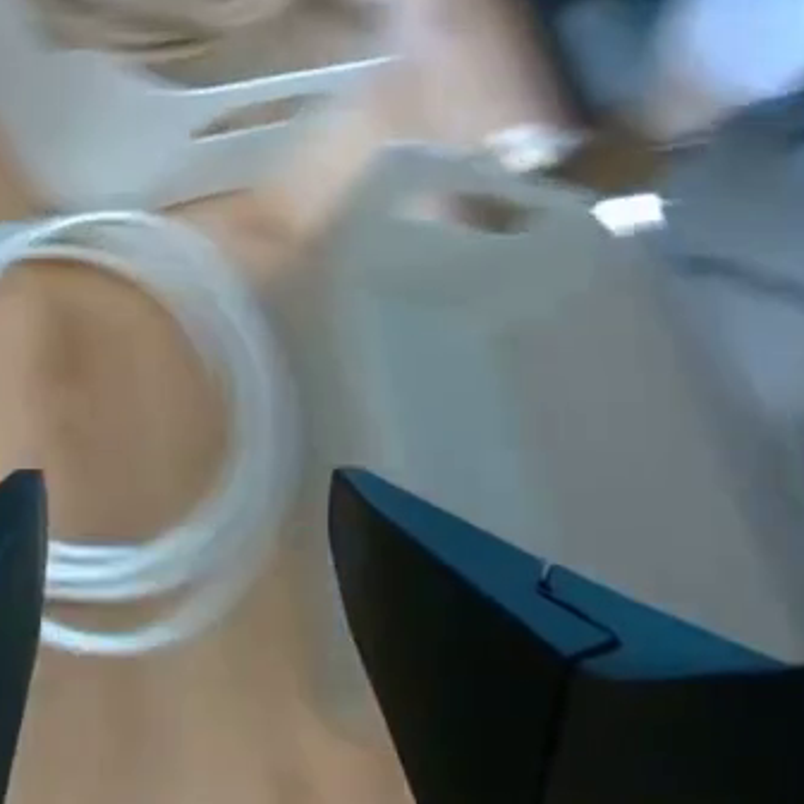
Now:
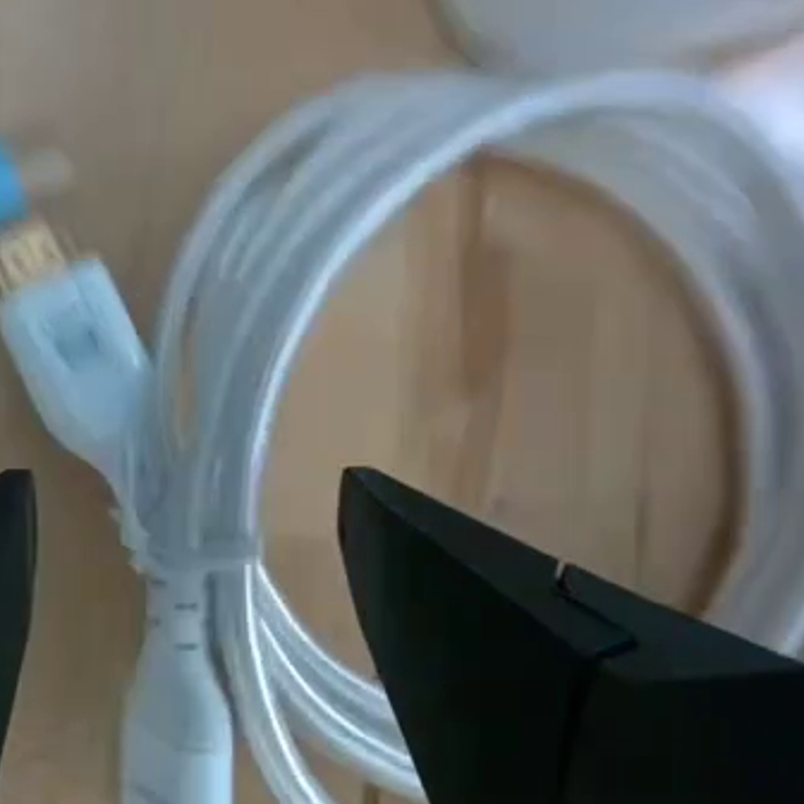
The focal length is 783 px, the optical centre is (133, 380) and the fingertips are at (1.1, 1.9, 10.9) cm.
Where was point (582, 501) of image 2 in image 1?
[136, 439]
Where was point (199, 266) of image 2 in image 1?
out of view
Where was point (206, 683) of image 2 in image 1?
out of view
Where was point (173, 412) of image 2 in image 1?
out of view
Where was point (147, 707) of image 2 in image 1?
out of view
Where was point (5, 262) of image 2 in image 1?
out of view
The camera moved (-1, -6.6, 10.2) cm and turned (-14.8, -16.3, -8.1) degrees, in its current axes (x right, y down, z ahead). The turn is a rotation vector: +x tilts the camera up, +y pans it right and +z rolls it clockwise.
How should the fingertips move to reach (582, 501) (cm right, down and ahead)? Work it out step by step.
Same point in image 1: (136, 439)
Lens distortion: small
Without the rotation = (136, 439) rotated by (14.8, 16.3, 8.1) degrees = (373, 249)
Shift in y = 249 − 501 = -252 px
Pixels from centre = 249 − 380 = -131 px
Depth = (focal length × move down − pixels from centre × move ahead) / shift = (783 × (-6.6) − (-131) × 10.2) / (-252) = (-5167.8 − (-1336.2)) / (-252) = -3831.6 / (-252) = 15.2 cm
Right of the camera = (x − centre x) × depth / focal length = (582 − 133) × 15.2 / 783 = 8.7 cm
Down from the camera = (y − centre y) × depth / focal length = (501 − 380) × 15.2 / 783 = 2.3 cm
Offset = (right, down, depth) − fingertips = (8.7, 2.3, 15.2) − (1.1, 1.9, 10.9) = (7.6, 0.4, 4.3) cm
Between the fingers? no
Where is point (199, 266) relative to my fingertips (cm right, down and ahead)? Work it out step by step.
Same point in image 1: out of view, so can't triangulate
Depth by eye ≈ 13.5 cm
Right of the camera = (x − centre x) × depth / focal length = (199 − 133) × 13.5 / 783 = 1.1 cm
Down from the camera = (y − centre y) × depth / focal length = (266 − 380) × 13.5 / 783 = -2.0 cm
Offset = (right, down, depth) − fingertips = (1.1, -2.0, 13.5) − (1.1, 1.9, 10.9) = (0.0, -3.9, 2.6) cm
Between the fingers? no
